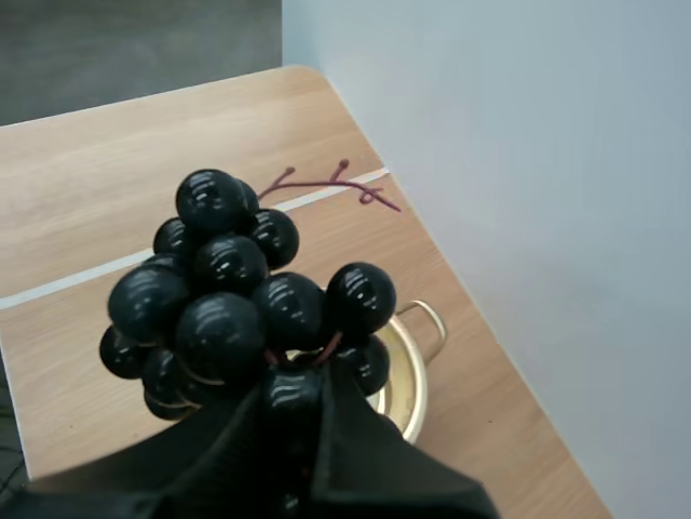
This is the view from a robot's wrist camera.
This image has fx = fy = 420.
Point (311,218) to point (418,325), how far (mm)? 175mm.
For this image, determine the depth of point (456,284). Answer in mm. 486mm.
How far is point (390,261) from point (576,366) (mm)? 216mm.
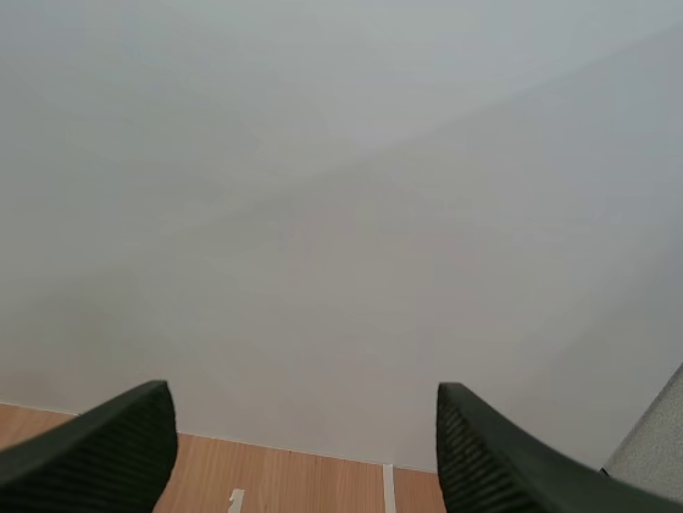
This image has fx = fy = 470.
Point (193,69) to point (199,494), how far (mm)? 393mm.
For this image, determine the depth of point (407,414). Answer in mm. 504mm.
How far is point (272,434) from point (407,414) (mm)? 153mm.
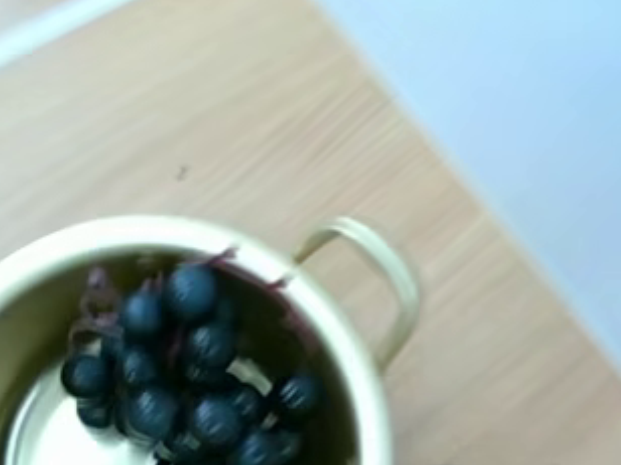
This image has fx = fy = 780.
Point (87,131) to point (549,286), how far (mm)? 237mm.
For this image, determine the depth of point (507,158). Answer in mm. 359mm.
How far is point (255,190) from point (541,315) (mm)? 150mm.
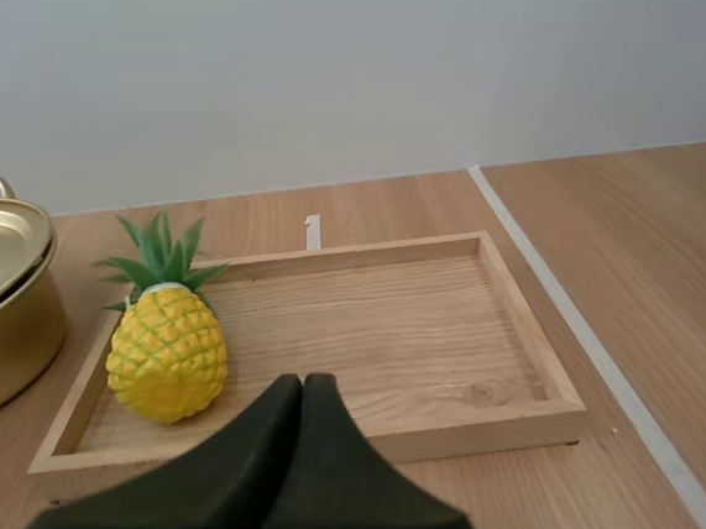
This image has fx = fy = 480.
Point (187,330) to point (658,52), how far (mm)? 468mm.
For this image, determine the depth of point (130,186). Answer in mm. 468mm.
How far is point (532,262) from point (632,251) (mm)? 76mm.
